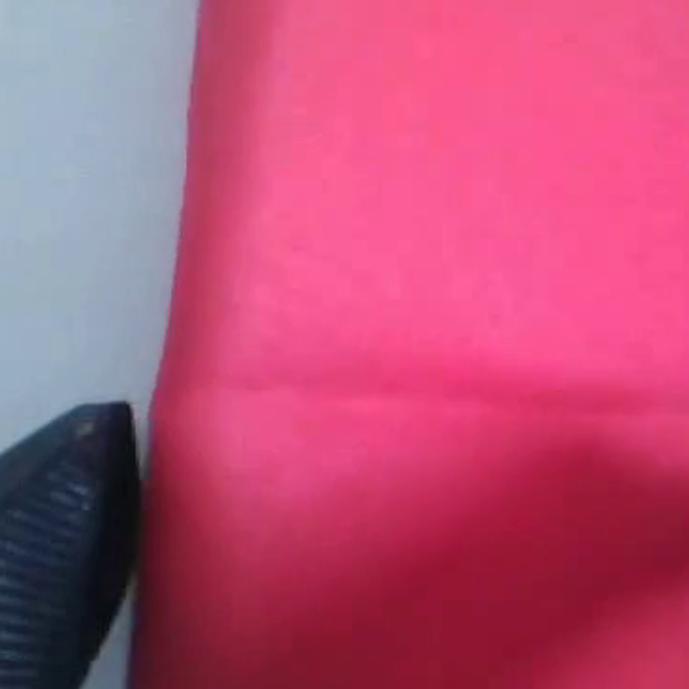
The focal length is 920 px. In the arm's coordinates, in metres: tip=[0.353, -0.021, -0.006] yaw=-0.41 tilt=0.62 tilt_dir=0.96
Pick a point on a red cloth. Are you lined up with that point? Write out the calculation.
Red cloth: at (624, 100)
Spot straight below the gripper: (481, 475)
Error right in the image ≈ 0.024 m
Error up in the image ≈ 0.056 m
Image right, in the arm's axes = (cos(yaw), sin(yaw)) = (cos(-0.41), sin(-0.41)) = (0.917, -0.399)
Image up, in the arm's axes = (-sin(yaw), cos(yaw)) = (0.399, 0.917)
Move = error right × image right + error up × image up = 0.024 × (0.917, -0.399) + 0.056 × (0.399, 0.917) = (0.044, 0.042) m
Target = tip + move = (0.353, -0.021) + (0.044, 0.042) = (0.397, 0.021) m
Length of the move = √(0.044² + 0.042²) = 0.061 m
Lined up (within 0.02 m)? 0.061 ≥ 0.02, so no
